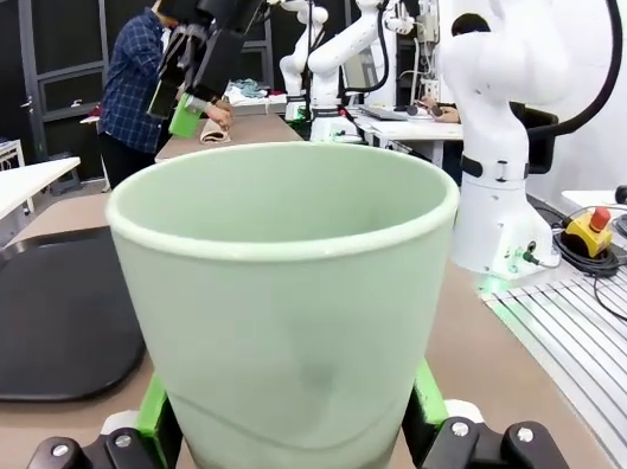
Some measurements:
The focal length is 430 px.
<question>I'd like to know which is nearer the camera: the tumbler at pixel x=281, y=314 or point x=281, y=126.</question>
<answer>The tumbler at pixel x=281, y=314 is closer.</answer>
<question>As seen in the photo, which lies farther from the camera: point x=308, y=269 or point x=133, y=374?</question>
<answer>It's point x=133, y=374.</answer>
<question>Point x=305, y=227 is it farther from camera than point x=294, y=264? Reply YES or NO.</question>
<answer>YES</answer>
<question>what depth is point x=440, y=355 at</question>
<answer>Depth: 30.4 centimetres.</answer>
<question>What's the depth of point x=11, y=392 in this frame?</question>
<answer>Point x=11, y=392 sits about 25.0 centimetres away.</answer>
